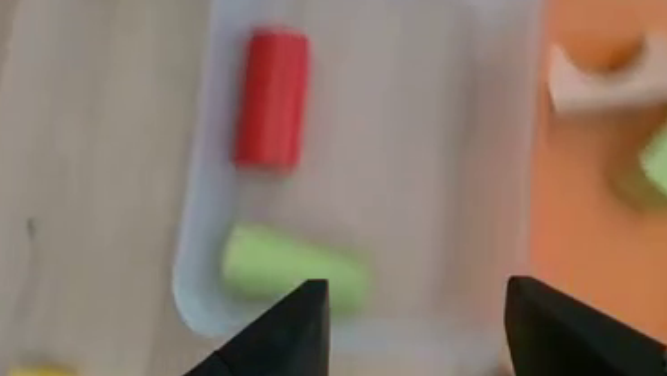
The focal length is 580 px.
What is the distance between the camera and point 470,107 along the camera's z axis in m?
0.288

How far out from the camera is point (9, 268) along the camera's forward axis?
0.269 metres

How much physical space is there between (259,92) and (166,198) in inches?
2.68

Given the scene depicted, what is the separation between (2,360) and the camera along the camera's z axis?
0.263m

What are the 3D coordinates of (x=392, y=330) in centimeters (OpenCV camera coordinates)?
(2.8, 6.7, 27.1)

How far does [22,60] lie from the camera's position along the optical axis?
0.931 feet

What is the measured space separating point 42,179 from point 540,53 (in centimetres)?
22.7

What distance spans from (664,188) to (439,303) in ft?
0.372

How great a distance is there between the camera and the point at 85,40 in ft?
0.940

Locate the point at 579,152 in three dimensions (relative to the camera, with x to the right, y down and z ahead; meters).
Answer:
(0.123, -0.018, 0.286)

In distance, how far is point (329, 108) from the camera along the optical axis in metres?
0.286

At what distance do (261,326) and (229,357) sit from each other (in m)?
0.010

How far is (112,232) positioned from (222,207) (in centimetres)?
5.2

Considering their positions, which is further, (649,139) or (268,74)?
(649,139)

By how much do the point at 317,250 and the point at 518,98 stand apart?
4.28 inches

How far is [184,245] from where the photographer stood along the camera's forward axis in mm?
274

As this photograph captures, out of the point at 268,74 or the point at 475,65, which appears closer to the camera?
the point at 268,74

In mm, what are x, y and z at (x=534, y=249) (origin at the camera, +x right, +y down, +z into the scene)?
(98, 30, 278)

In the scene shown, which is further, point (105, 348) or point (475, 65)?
point (475, 65)

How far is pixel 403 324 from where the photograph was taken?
27.2 centimetres

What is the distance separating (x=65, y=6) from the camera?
0.289m
